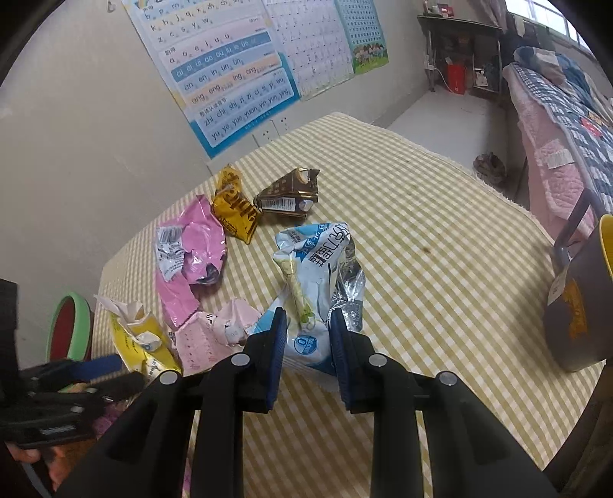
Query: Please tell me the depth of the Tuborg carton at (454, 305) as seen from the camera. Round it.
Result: Can't see any Tuborg carton.
Query: How much is the distance from the orange-yellow packet at (234, 209) to pixel (387, 261)? No need to be exact.
Result: Approx. 160 millimeters.
Query: When you look at this picture and think about how far things are from the camera, which would you say is nearer, pixel (378, 106) or pixel (334, 428)?
Result: Pixel (334, 428).
Query: What's the depth to pixel (164, 272)? No need to be exact.
Result: Approx. 179 millimeters.
